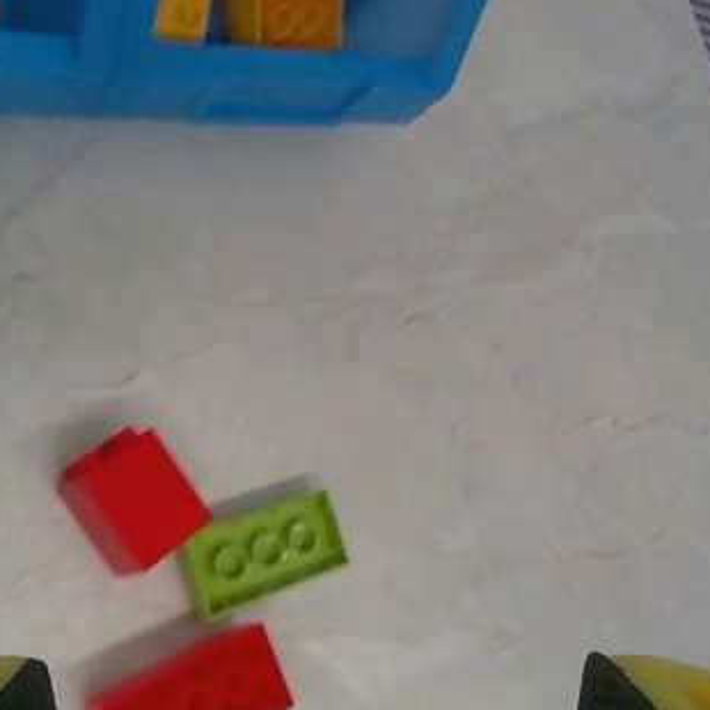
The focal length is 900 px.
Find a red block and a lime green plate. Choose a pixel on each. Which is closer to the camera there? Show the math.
Red block: pixel (133, 495), depth: about 30.0 cm
Lime green plate: pixel (266, 553), depth: about 34.3 cm
Depths: 30.0 < 34.3
Answer: red block
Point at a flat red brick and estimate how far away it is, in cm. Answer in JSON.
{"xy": [191, 706], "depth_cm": 30.1}
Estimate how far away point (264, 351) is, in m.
0.373
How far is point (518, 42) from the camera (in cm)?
50.6
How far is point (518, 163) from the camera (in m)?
0.479
